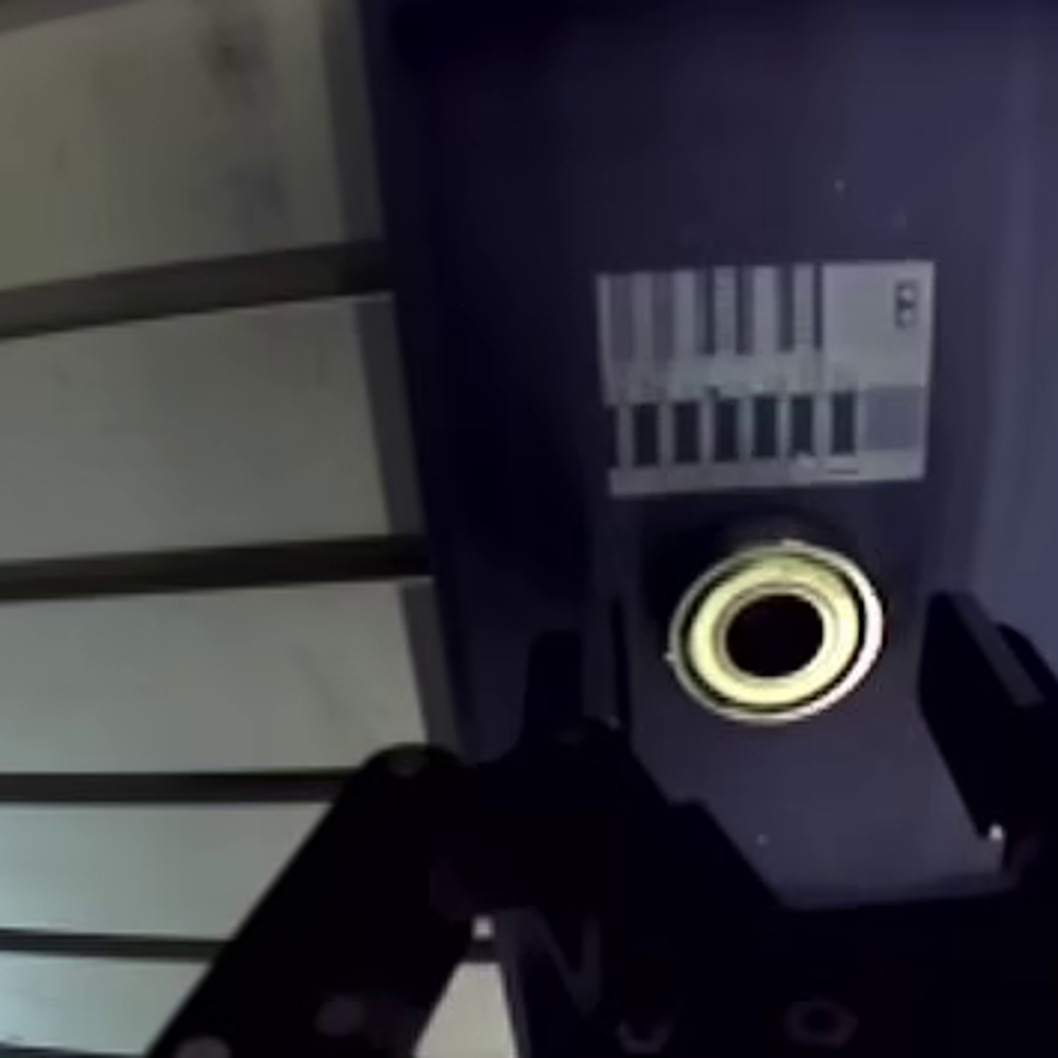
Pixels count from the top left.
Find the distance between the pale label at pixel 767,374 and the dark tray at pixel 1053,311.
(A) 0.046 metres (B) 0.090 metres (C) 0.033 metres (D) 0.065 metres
A
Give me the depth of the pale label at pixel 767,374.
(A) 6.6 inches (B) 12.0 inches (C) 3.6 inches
A
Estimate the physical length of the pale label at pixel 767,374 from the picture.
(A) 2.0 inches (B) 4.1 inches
A
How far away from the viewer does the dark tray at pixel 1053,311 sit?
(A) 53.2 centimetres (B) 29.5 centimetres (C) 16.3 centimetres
C
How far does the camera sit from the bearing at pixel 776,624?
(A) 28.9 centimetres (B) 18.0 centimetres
B
